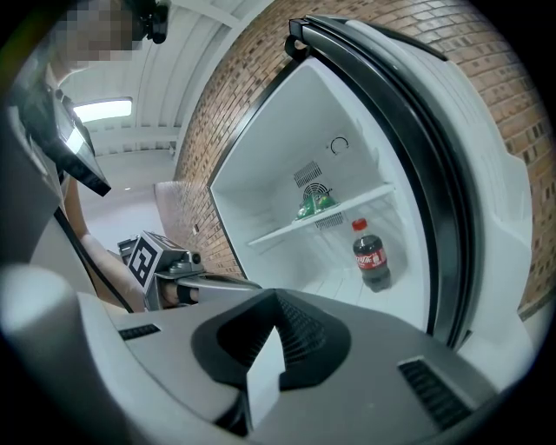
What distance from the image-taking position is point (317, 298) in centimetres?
8.4

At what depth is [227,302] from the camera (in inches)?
2.97

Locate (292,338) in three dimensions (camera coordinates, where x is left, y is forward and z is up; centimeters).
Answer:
(-1.2, 7.8, -8.5)

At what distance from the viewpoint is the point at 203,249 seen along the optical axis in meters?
1.525

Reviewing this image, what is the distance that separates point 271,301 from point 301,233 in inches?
13.74

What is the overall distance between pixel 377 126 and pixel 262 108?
0.162 metres

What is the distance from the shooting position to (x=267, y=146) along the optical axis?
0.262 m

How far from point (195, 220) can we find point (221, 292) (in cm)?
160.2

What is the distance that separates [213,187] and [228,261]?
3.233ft

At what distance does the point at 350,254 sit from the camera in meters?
0.338

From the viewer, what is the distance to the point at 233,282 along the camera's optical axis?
5.92 inches

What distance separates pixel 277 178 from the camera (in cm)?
41.6

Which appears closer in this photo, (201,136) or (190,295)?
(190,295)

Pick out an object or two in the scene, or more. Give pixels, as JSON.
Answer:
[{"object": "door", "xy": [473, 226]}]

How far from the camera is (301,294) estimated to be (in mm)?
94

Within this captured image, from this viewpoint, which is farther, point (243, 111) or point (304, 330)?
point (243, 111)

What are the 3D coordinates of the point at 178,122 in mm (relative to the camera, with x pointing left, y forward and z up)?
(1200, 1149, 1236)

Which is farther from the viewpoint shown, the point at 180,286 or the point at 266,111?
the point at 266,111
